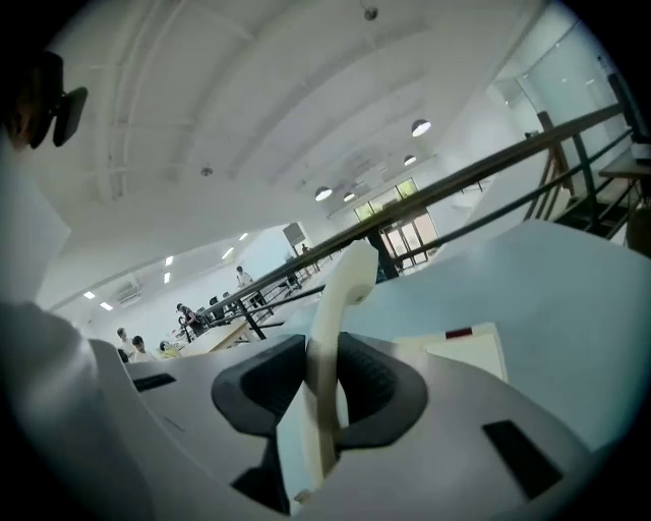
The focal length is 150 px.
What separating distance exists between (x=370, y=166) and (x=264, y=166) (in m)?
4.203

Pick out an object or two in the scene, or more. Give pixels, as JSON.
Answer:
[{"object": "cream telephone handset", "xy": [328, 337]}]

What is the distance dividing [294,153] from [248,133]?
1588mm

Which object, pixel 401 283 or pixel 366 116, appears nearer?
pixel 401 283

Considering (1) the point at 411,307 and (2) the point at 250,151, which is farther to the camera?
(2) the point at 250,151

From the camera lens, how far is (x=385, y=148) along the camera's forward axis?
16.101 ft

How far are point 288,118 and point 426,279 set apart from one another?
4.015m

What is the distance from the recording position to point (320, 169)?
17.233 ft

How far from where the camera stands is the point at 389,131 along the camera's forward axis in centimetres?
425.3

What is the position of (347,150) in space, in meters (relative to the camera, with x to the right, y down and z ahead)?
(0.759, -3.752, 4.689)

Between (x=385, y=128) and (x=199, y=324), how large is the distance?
854.2 centimetres

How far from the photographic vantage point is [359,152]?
501.2 cm

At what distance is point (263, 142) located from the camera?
3.018m

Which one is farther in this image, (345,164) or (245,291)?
(345,164)

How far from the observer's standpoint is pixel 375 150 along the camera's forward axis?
5.113 m

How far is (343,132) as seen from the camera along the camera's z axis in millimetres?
3810

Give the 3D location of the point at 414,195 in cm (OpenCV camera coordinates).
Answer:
(37.3, -25.9, 56.7)

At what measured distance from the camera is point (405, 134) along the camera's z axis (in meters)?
4.355
